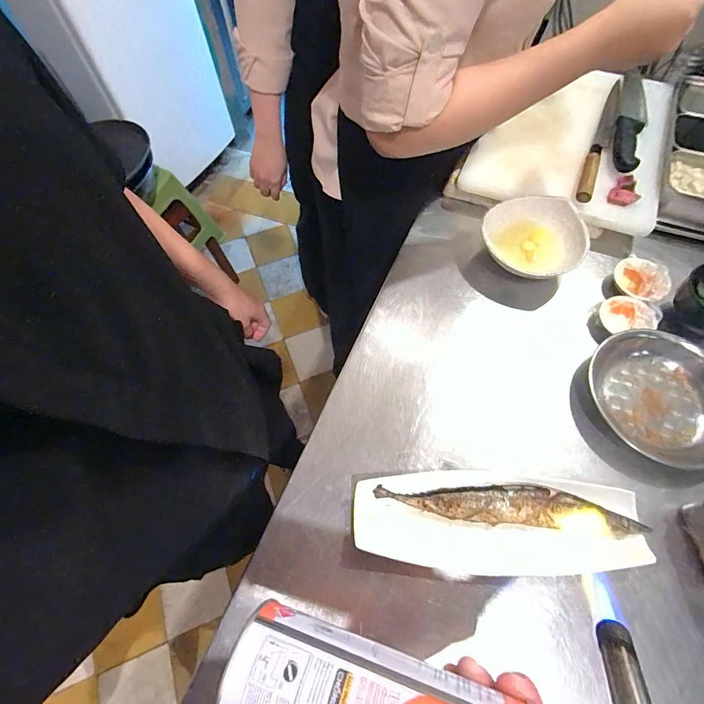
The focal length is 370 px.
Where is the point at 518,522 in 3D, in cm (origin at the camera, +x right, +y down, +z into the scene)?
(17.7, 18.2, 39.5)

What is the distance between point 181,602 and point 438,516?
1013mm

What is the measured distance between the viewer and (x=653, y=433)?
1.491 ft

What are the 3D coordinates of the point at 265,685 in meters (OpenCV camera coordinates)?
(-0.045, 0.176, 0.195)

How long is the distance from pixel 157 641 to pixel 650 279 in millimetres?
1381

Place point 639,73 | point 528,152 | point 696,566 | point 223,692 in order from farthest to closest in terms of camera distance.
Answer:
point 639,73, point 528,152, point 696,566, point 223,692

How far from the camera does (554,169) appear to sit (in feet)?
1.99

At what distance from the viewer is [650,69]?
70.6cm

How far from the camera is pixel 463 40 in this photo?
347mm

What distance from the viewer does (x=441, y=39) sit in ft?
1.09

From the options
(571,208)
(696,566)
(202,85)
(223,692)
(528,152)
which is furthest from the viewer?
(202,85)

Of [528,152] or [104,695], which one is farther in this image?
[104,695]

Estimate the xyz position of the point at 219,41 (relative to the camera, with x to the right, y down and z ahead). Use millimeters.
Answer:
(-568, -1329, 1589)

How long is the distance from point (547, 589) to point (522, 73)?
53.9cm

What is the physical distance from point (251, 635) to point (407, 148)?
456 mm

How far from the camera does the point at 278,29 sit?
58.0cm

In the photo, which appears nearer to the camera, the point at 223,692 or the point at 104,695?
the point at 223,692

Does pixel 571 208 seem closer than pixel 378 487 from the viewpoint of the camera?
No

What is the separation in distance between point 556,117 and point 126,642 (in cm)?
157.2

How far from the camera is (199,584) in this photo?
107.3cm

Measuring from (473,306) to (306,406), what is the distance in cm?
86.0

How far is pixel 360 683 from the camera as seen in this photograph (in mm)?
194

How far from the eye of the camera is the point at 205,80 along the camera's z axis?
61.98 inches
